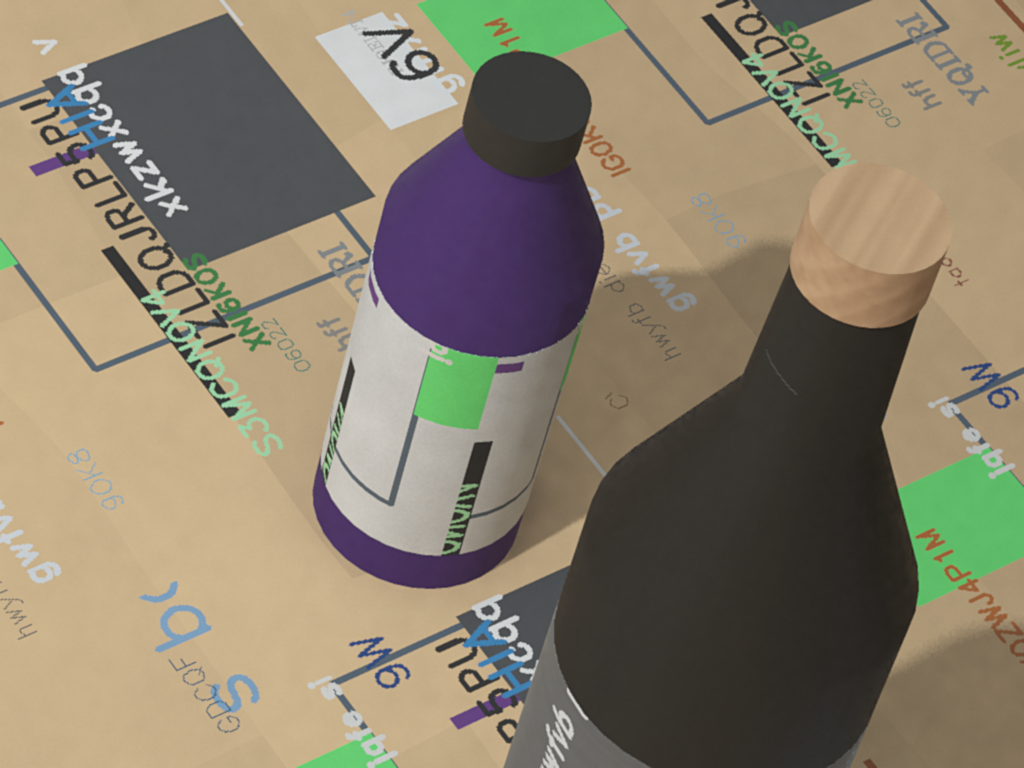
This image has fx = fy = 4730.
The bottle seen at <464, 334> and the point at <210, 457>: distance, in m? Around 0.12 m.
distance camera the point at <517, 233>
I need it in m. Around 1.17 m.
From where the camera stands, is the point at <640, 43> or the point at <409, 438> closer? The point at <409, 438>.
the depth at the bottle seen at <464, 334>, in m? Around 1.18 m.
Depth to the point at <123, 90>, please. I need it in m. Around 1.36 m.
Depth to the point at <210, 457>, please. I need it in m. Around 1.28 m.
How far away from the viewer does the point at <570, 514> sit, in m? Around 1.29 m.
